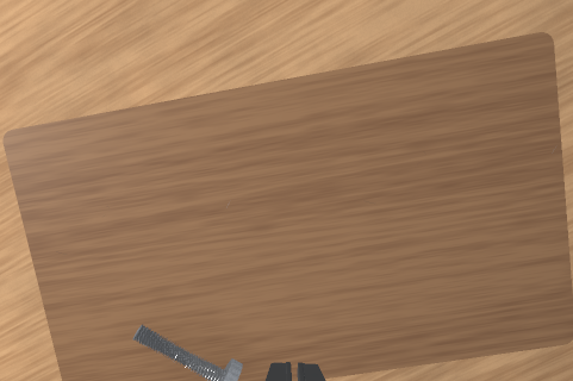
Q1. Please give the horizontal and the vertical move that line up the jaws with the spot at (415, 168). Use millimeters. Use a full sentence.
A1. Aiming the tool tip at the spot at (415, 168) without moving forward requires 83 mm to the right and 88 mm up.

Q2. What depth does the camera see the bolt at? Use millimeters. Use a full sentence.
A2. The z-distance from the camera to the bolt is 254 mm.

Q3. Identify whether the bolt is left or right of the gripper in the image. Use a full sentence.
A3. In this image, the bolt sits on the gripper's left.

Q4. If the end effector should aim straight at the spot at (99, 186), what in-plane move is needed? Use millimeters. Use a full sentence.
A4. The end effector points straight at the spot at (99, 186) after shifting 129 mm to the left and 76 mm up.

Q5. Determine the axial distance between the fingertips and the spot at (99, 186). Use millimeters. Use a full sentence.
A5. Projected onto the approach axis, the distance from the fingertips to the spot at (99, 186) comes to 98 mm.

